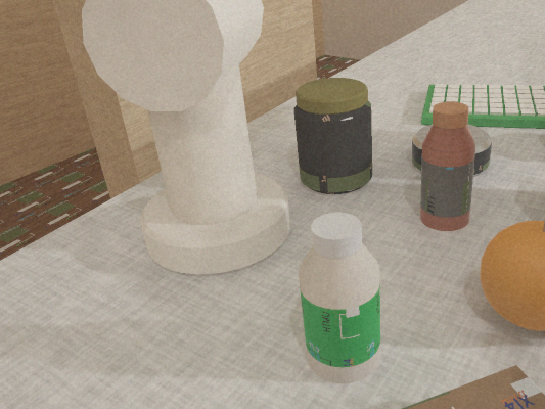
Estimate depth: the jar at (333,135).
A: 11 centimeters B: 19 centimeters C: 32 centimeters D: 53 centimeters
D
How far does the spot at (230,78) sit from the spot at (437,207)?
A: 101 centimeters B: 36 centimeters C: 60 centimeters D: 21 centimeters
D
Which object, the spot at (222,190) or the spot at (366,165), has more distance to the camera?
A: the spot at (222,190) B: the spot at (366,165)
B
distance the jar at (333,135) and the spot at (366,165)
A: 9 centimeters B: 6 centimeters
B
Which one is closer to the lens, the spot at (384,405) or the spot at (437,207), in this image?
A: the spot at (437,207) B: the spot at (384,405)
B
